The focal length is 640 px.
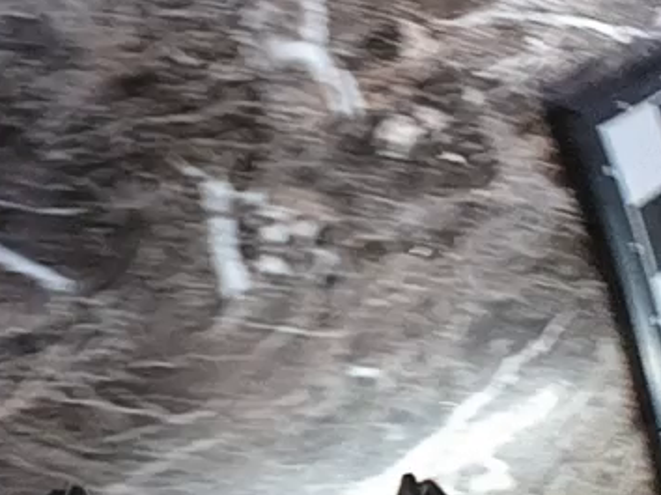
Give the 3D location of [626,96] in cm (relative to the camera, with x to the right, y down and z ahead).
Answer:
(12.0, -5.6, 23.4)

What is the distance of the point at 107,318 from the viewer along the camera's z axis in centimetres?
19.3

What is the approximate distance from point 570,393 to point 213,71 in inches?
7.22

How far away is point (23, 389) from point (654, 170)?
0.246 meters

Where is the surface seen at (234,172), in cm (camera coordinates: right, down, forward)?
(-3.1, -2.4, 20.5)

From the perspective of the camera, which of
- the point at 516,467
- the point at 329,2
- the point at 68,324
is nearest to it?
the point at 68,324

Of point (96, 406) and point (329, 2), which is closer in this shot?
point (96, 406)

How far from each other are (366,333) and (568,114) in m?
0.110

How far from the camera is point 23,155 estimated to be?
0.185 meters

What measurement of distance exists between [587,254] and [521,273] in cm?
3.3

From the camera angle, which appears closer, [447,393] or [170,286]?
[170,286]

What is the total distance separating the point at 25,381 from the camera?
0.185 metres

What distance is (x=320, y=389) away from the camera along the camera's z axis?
21.3 cm

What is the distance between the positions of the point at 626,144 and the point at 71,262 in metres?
0.207

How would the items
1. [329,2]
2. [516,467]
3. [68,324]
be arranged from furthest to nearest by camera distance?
1. [516,467]
2. [329,2]
3. [68,324]

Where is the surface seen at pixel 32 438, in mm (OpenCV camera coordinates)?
(-94, 64, 186)

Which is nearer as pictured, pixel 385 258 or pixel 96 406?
pixel 96 406

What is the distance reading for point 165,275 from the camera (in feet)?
0.651

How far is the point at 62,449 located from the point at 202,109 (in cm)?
12.1

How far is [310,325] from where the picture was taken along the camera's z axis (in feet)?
0.697

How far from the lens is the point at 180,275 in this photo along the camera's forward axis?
200 millimetres

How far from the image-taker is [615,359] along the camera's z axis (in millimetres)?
251

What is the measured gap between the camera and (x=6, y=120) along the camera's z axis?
0.601ft
